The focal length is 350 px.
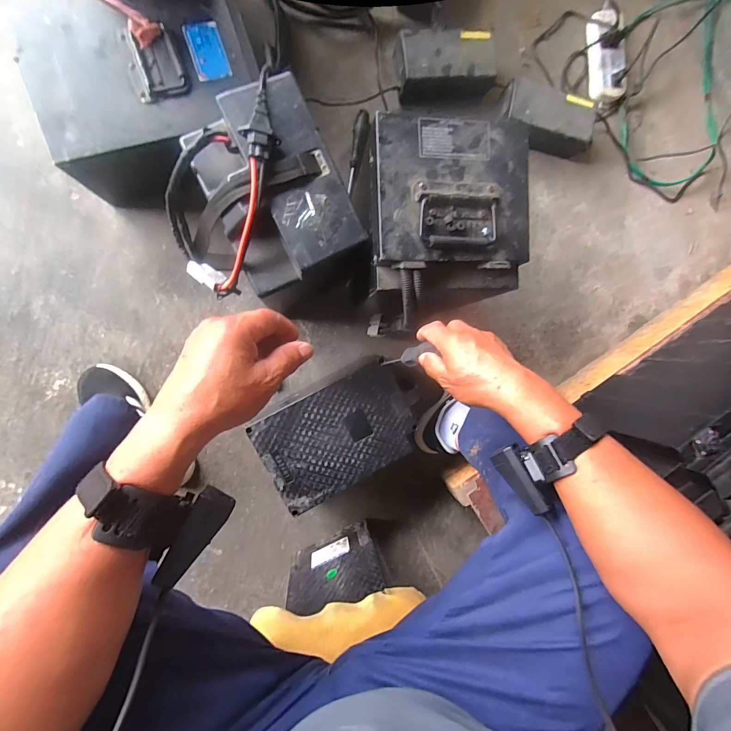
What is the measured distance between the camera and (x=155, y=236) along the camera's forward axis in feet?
2.243

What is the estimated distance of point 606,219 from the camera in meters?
0.833

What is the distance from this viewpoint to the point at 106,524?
0.224 m

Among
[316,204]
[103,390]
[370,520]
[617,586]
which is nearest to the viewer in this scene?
[617,586]

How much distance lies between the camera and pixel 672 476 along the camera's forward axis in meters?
0.497

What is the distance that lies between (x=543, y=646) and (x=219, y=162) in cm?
64.9

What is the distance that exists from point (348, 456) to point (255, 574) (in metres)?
0.374

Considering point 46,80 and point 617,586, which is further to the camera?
point 46,80

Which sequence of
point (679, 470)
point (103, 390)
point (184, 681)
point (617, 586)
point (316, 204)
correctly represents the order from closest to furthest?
point (617, 586) < point (184, 681) < point (316, 204) < point (679, 470) < point (103, 390)

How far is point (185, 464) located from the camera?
0.257 metres

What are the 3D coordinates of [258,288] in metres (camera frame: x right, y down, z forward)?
(-0.141, -0.102, 0.469)

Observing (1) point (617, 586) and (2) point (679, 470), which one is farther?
(2) point (679, 470)

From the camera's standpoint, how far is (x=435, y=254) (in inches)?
16.39

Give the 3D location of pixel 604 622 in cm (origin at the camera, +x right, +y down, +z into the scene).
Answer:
(20.9, 22.6, 31.0)

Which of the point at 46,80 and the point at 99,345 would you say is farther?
the point at 99,345

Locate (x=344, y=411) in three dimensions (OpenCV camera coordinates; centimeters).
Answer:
(-3.6, 7.8, 60.3)

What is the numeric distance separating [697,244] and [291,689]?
1193mm

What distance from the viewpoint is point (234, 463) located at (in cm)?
72.4

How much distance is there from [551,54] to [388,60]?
0.367m

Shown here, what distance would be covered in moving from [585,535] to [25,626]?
0.388 meters

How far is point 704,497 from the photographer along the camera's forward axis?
469 millimetres

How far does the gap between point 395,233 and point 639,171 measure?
788 mm

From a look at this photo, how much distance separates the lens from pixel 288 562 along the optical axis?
2.448 ft
